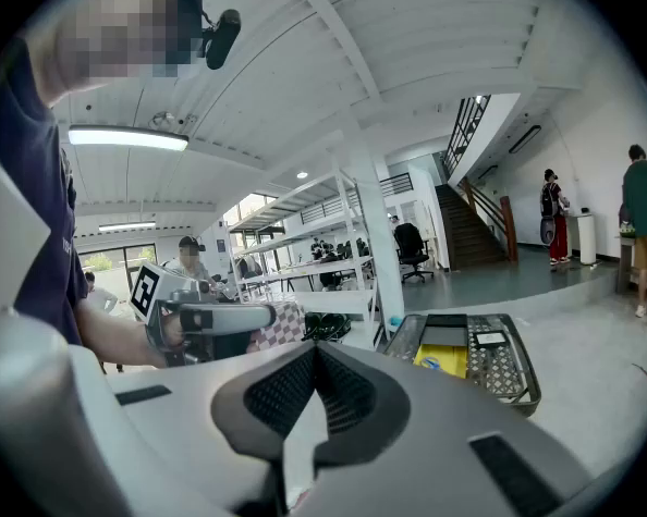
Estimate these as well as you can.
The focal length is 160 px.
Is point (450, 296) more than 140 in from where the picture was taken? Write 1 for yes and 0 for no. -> 0
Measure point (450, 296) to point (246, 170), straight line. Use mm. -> About 3731 mm.
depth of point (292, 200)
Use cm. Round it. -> 186 cm, roughly.
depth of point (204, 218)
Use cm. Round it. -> Approximately 397 cm.
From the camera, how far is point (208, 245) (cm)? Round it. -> That's 503 cm.
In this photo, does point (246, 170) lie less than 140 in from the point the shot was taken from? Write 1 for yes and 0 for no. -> 1
